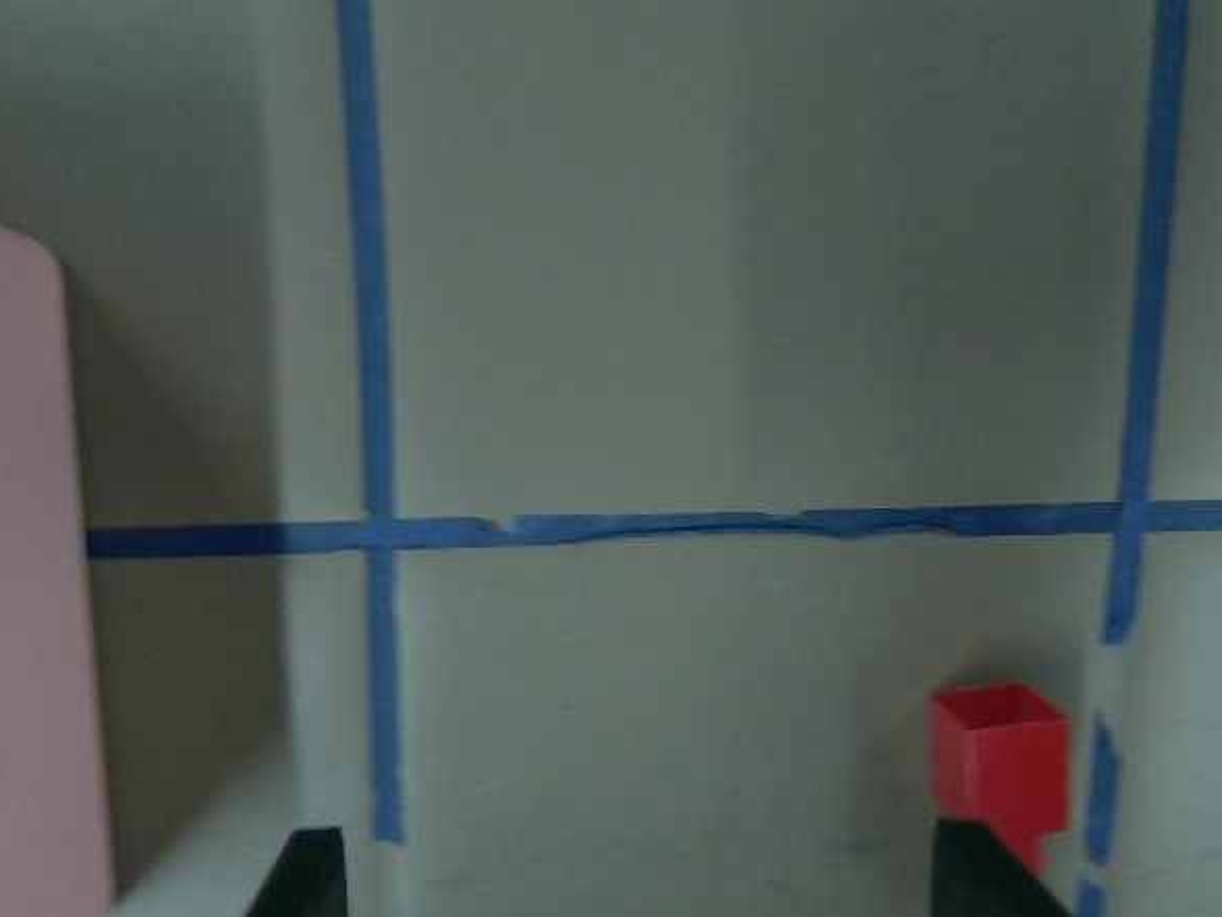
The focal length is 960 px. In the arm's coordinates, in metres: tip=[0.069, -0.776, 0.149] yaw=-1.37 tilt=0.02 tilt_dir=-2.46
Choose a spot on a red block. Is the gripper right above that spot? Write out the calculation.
Red block: at (998, 735)
Where the gripper would land: (597, 631)
Gap right in the image ≈ 0.117 m
Gap up in the image ≈ -0.028 m
Image right, in the arm's axes = (cos(yaw), sin(yaw)) = (cos(-1.37), sin(-1.37)) = (0.199, -0.980)
Image up, in the arm's axes = (-sin(yaw), cos(yaw)) = (0.980, 0.199)
Move = gap right × image right + gap up × image up = 0.117 × (0.199, -0.980) + (-0.028) × (0.980, 0.199) = (-0.004, -0.120) m
Goal = tip + move = (0.069, -0.776) + (-0.004, -0.120) = (0.065, -0.896) m
Length of the move = √((-0.004)² + (-0.120)²) = 0.120 m
Lined up (within 0.02 m)? 0.120 ≥ 0.02, so no
